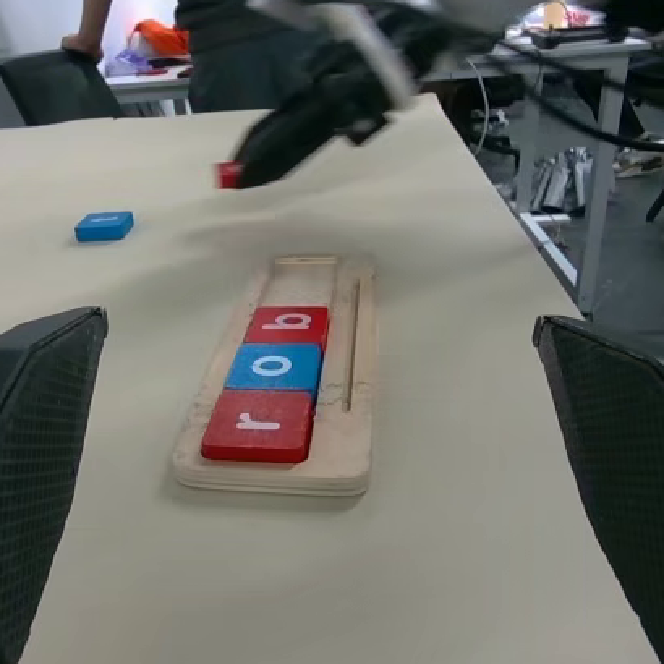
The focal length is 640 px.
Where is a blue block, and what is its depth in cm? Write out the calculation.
Position in the image: (263, 366)
Endpoints: (231, 364), (319, 369)
Apparent span = √((319 - 231)² + (369 - 364)²) = 88 px
Actual span ≈ 3.1 cm
Depth = focal length × actual span / apparent span = 640 × 3.1 / 88 = 22.5 cm
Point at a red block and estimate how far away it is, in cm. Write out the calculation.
Position in the image: (255, 426)
Endpoints: (210, 424), (312, 428)
Apparent span = √((312 - 210)² + (428 - 424)²) = 102 px
Actual span ≈ 3.1 cm
Depth = focal length × actual span / apparent span = 640 × 3.1 / 102 = 19.5 cm
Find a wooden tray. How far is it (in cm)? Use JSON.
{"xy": [337, 463], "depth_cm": 18.0}
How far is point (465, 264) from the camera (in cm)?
30.1
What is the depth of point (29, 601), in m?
0.072
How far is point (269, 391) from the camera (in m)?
0.207
